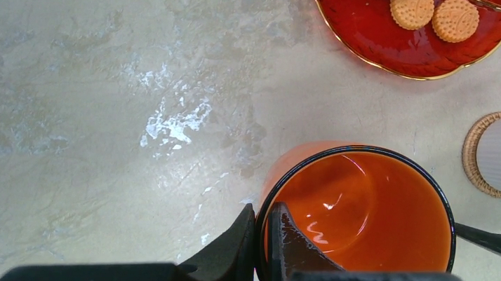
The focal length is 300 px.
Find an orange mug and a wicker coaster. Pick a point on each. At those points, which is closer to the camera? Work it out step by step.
Orange mug: at (367, 202), depth ~ 18.1 cm
Wicker coaster: at (474, 135), depth ~ 34.1 cm
Comparison: 18.1 < 34.1
Answer: orange mug
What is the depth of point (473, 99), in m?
0.344
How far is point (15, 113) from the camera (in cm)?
28.3
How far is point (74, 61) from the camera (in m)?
0.287
